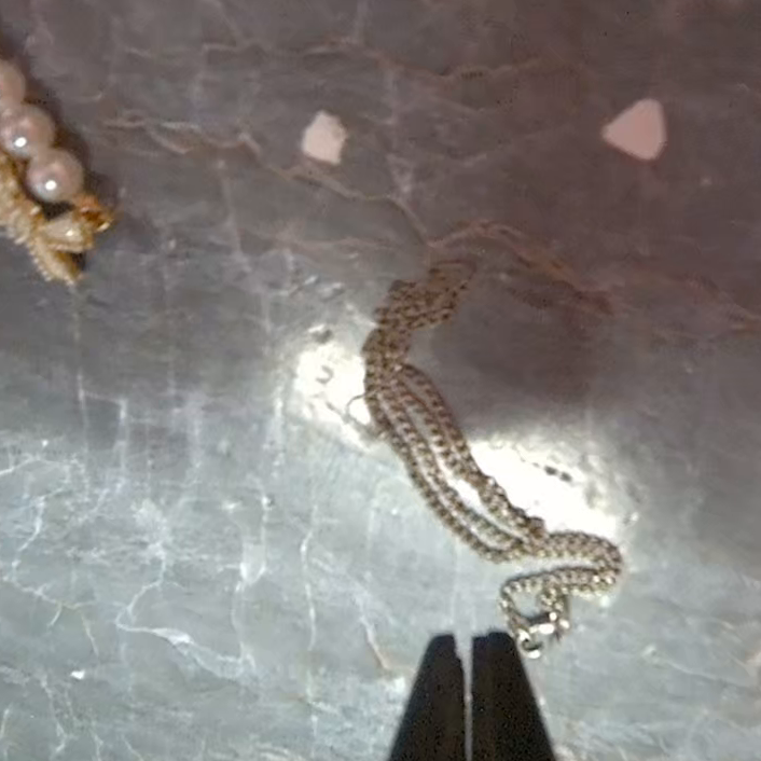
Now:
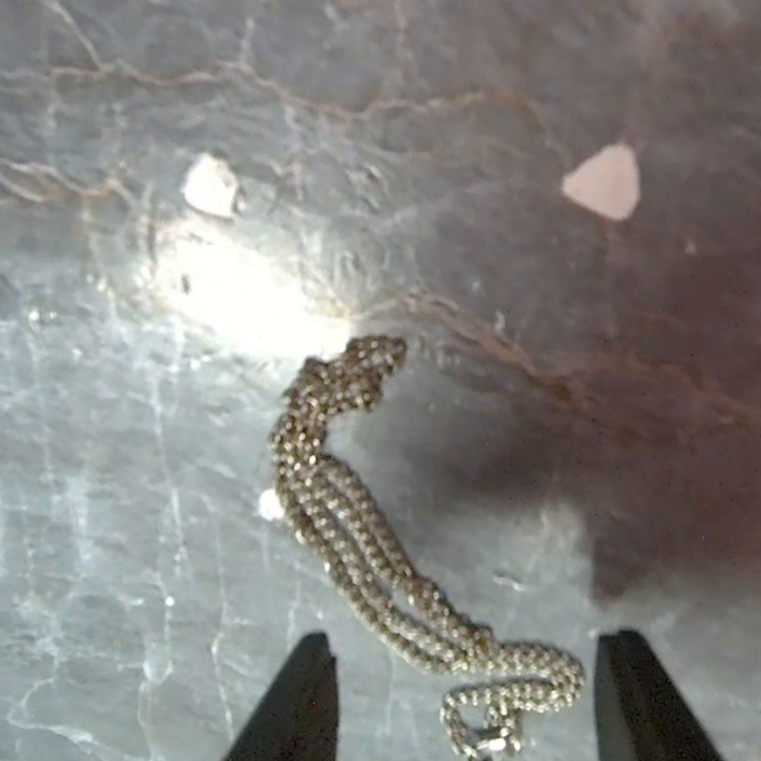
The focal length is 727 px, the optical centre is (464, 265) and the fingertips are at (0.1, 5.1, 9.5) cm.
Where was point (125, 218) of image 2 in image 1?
[252, 165]
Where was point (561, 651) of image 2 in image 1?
[602, 539]
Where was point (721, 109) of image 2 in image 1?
[727, 69]
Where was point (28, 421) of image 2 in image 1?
[158, 343]
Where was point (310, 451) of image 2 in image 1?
[395, 361]
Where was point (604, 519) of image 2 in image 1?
[637, 416]
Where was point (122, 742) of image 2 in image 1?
[216, 642]
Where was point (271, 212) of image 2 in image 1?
[371, 159]
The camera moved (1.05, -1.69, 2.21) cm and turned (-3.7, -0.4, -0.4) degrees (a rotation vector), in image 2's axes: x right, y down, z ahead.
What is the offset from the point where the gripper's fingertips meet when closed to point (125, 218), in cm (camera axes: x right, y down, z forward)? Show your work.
Match in image 1: (252, 165)
Lens distortion: small
Corrected for the turn = (252, 165) rotated by (3.7, 0.4, 0.4) degrees = (256, 115)
Parallax in x = 256 - 125 = 131 px
Pixels from centre = 256 - 464 = -208 px
Depth = (focal length * move right - pixels from centre * move ahead) / parallax = (727 * 1.05 - (-208) * 2.21) / 131 = (763.35 - (-459.68)) / 131 = 1223.03 / 131 = 9.3 cm
Right of the camera = (x - centre x) * depth / focal length = (125 - 464) * 9.3 / 727 = -4.3 cm
Down from the camera = (y - centre y) * depth / focal length = (218 - 265) * 9.3 / 727 = -0.6 cm
From the fingertips = (right, down, depth) - fingertips = (-4.3, -0.6, 9.3) - (0.1, 5.1, 9.5) = (-4.4, -5.7, -0.2) cm
If I closed now, would that point be between the fingertips? no
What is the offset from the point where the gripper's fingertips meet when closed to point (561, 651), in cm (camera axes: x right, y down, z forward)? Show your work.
Match in image 1: (602, 539)
Lens distortion: small
Corrected for the turn = (602, 539) rotated by (3.7, 0.4, 0.4) degrees = (602, 488)
Parallax in y = 488 - 651 = -163 px
Pixels from centre = 488 - 265 = 223 px
Depth = (focal length * move down - pixels from centre * move ahead) / parallax = (727 * (-1.69) - 223 * 2.21) / (-163) = (-1228.63 - 492.83) / (-163) = -1721.46 / (-163) = 10.6 cm
Right of the camera: about 1.4 cm
Down from the camera: about 5.3 cm
From the fingertips = (right, down, depth) - fingertips = (1.4, 5.3, 10.6) - (0.1, 5.1, 9.5) = (1.3, 0.2, 1.1) cm
If I closed now, would that point be between the fingertips? maybe
